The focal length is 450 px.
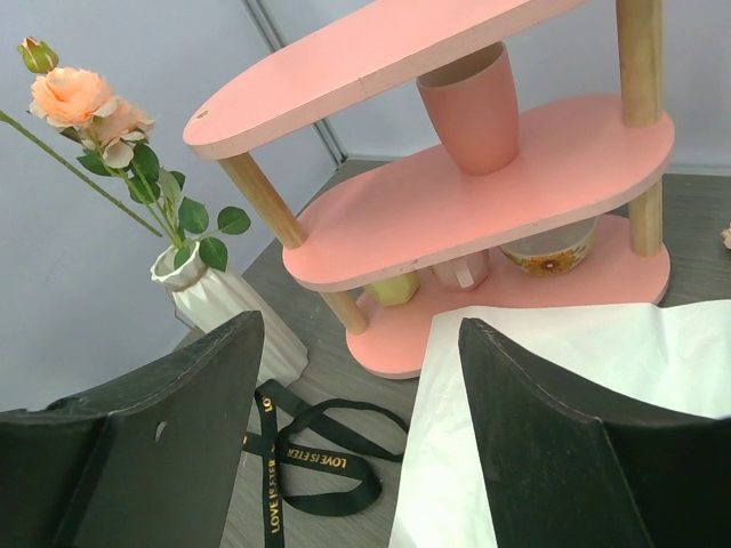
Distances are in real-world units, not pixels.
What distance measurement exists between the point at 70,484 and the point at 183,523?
0.128 feet

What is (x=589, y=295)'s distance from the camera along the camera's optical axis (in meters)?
0.488

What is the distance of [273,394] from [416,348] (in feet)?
0.670

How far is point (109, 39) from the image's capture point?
70.4cm

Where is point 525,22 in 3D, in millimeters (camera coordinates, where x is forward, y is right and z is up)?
(266, 95, 151)

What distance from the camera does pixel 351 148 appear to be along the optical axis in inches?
41.08

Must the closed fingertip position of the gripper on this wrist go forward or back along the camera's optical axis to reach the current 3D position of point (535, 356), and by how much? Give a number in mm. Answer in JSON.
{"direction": "back", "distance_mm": 44}

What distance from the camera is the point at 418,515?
0.425m

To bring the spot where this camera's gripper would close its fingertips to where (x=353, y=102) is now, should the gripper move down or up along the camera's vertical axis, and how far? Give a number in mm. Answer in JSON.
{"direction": "up", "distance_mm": 135}

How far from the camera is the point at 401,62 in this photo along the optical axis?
28.3 cm

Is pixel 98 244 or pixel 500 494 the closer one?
pixel 500 494

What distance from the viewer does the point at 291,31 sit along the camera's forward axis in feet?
2.835

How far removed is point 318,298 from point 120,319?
0.379 metres

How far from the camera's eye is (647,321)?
1.480 ft

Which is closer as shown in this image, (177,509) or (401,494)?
(177,509)

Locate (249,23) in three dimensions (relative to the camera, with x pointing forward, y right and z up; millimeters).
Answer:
(858, -228, 484)

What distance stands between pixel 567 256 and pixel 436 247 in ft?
0.543

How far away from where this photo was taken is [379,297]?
0.583 metres

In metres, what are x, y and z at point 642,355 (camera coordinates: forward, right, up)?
(0.437, 0.272, -0.081)

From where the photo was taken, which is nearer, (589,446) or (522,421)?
(589,446)

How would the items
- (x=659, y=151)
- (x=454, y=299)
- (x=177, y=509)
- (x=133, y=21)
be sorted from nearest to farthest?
(x=177, y=509) → (x=659, y=151) → (x=454, y=299) → (x=133, y=21)

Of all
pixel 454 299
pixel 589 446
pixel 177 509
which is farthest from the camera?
pixel 454 299

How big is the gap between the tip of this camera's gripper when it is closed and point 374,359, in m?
0.421

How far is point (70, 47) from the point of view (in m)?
0.672

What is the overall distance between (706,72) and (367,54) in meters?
0.446

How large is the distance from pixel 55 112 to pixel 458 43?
0.364 m

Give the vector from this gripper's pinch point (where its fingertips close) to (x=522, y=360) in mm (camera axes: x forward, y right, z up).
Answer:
(-47, 38, -2)
